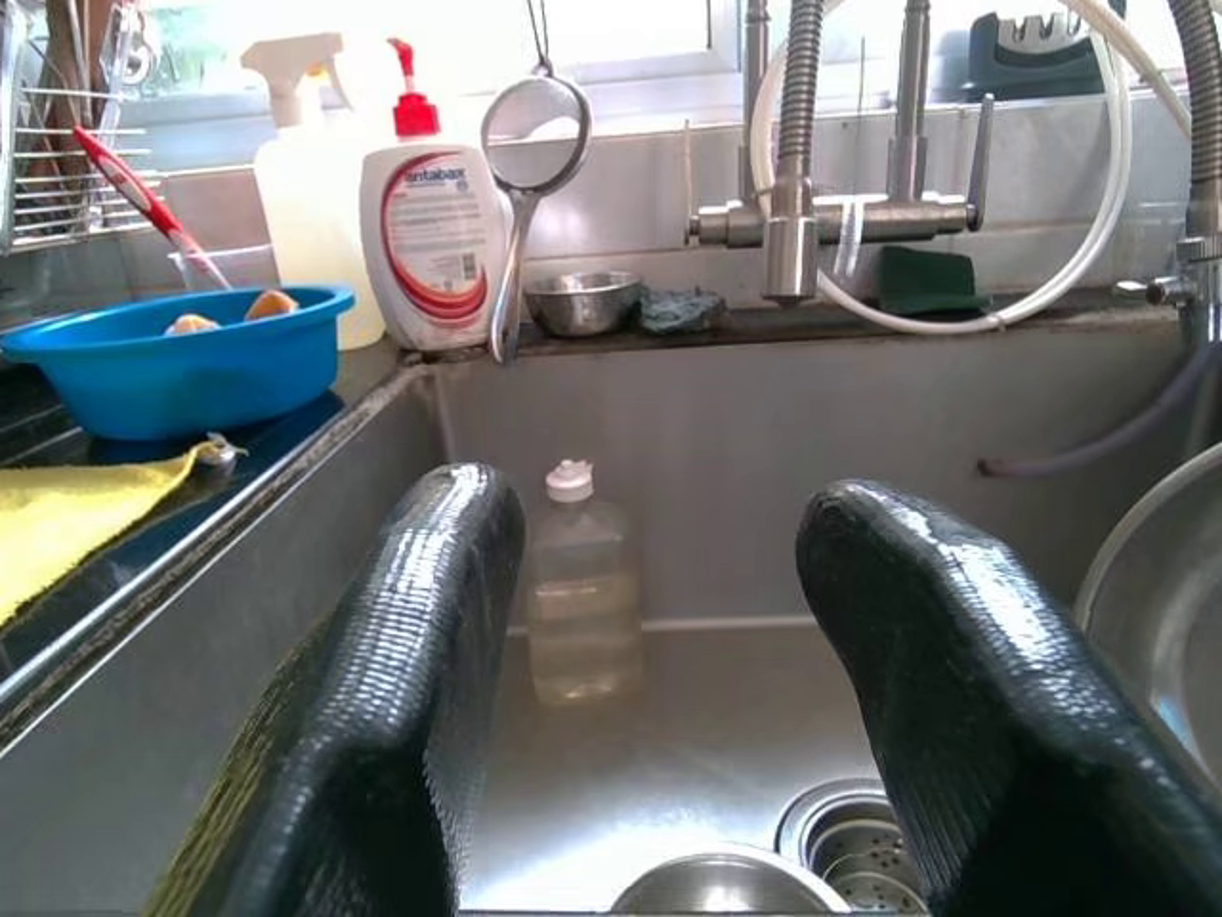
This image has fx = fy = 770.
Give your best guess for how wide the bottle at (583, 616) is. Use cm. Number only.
7.2
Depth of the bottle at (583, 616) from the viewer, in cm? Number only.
50.9
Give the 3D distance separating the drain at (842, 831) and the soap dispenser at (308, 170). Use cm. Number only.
51.9
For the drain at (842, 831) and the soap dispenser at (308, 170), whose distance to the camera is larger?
soap dispenser
